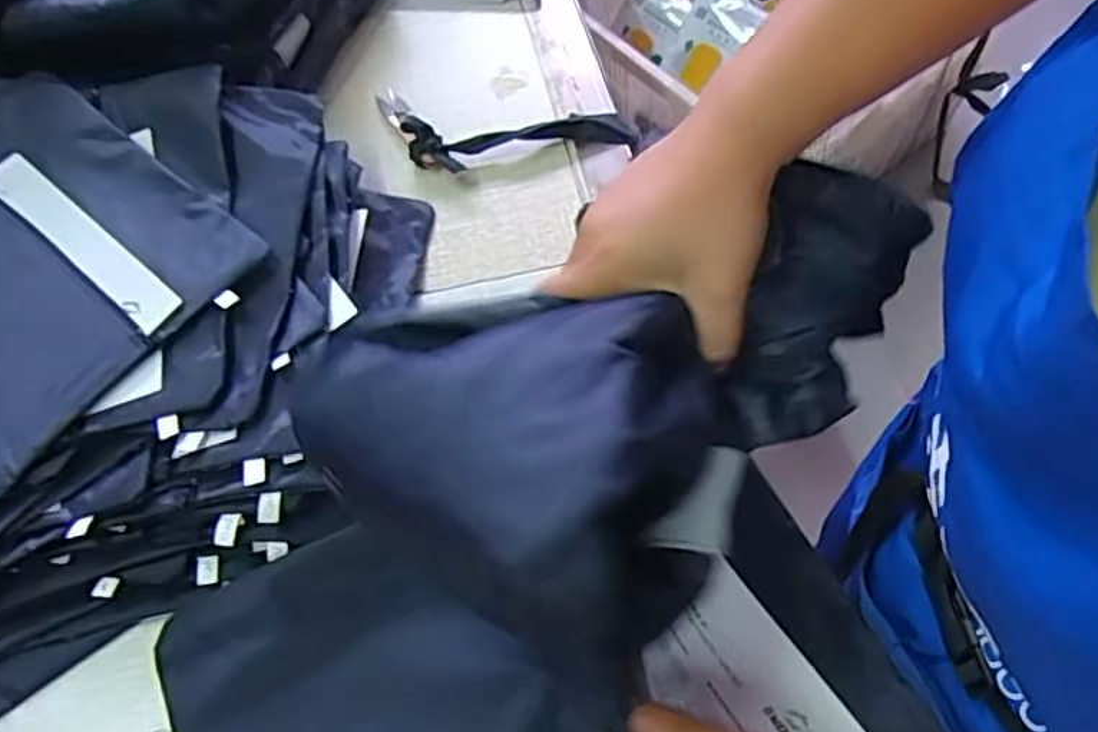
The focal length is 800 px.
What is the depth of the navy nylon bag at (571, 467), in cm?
34.4
